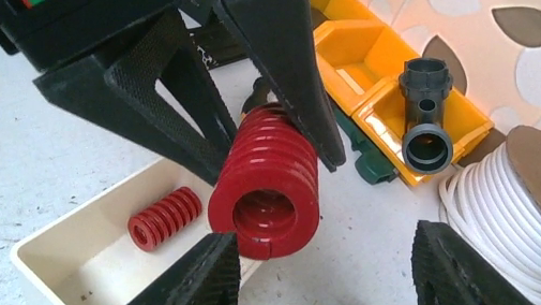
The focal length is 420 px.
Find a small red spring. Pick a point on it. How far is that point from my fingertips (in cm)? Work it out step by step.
Where the fingertips would meet: at (320, 247), depth ≈ 9.6 cm
Small red spring: at (164, 218), depth ≈ 32.4 cm
Ahead = object depth - fingertip depth = 32.4 - 9.6 = 22.8 cm
Right of the fingertips ≈ -11.9 cm
Down from the fingertips ≈ 5.7 cm
Distance = √(ahead² + right² + down²) = √(22.8² + (-11.9)² + 5.7²) = 26.3 cm
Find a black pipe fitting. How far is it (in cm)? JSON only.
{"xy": [426, 129], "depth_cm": 46.3}
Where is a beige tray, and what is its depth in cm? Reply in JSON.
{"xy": [73, 278], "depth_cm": 28.6}
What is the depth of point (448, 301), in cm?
7.1
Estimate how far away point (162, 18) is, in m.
0.136
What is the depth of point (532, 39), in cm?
54.7
